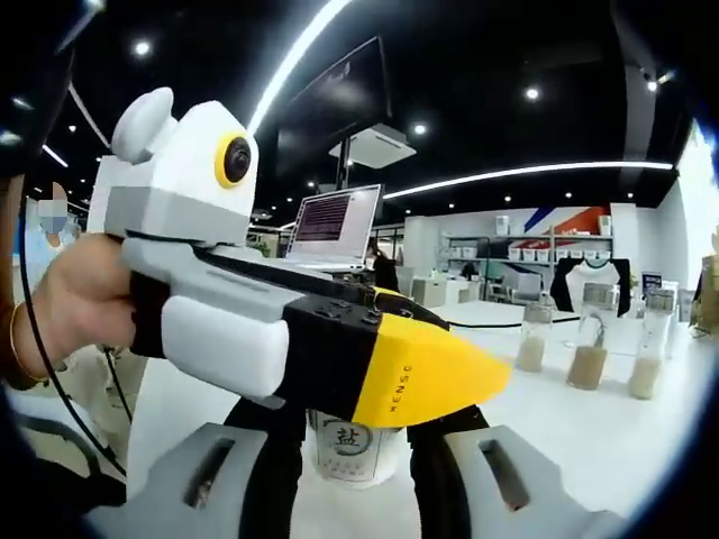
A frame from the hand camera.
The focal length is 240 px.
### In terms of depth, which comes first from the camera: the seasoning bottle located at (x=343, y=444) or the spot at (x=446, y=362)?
spot at (x=446, y=362)

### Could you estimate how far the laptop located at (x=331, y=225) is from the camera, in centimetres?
73.7

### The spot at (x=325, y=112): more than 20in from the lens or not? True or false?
True.

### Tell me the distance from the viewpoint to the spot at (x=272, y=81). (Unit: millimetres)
1648

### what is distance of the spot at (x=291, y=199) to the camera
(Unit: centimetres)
516.4

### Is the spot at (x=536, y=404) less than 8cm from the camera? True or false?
False.

